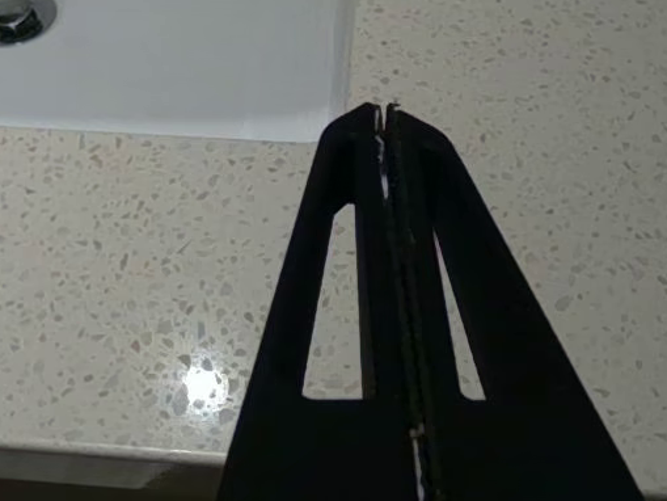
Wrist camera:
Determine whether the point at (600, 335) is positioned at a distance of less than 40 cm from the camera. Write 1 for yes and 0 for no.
1
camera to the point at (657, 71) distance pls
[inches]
11.2 in
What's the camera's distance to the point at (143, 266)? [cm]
23.4 cm
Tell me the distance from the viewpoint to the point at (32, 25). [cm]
49.7 cm
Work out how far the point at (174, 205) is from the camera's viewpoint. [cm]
24.7 cm
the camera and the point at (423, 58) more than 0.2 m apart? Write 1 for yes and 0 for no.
1
